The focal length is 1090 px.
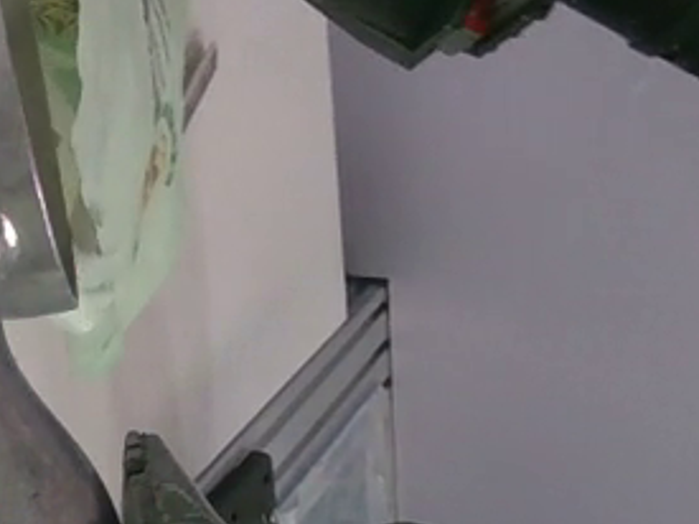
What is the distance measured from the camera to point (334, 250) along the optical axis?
2.346ft

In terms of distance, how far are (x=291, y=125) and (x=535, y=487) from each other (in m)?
0.335

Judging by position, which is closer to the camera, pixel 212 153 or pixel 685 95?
pixel 212 153

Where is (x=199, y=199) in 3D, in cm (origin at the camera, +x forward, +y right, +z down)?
(54.2, -7.5, -3.1)

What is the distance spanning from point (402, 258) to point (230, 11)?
0.274m

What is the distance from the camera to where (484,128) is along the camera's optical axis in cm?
73.0

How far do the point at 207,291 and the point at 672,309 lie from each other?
31.5 cm

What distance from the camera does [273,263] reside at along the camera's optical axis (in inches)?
24.80

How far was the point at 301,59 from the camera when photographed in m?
0.643

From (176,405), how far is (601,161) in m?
0.317

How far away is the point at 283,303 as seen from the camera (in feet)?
2.130

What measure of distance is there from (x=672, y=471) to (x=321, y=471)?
0.751ft

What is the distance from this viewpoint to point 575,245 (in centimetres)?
74.1

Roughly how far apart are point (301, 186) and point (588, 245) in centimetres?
19.2

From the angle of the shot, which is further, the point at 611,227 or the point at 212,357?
the point at 611,227

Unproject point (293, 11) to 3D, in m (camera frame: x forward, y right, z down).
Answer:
(0.632, -0.034, -0.140)

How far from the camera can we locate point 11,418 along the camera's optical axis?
0.126 metres

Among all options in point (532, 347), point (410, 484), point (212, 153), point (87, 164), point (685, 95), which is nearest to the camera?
point (87, 164)

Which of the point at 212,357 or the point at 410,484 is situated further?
the point at 410,484

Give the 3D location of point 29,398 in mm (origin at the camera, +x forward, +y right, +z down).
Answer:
(131, -39, 17)

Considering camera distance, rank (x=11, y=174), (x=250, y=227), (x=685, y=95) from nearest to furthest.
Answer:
(x=11, y=174), (x=250, y=227), (x=685, y=95)

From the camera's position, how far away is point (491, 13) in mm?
367

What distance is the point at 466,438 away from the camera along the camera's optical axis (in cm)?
82.2
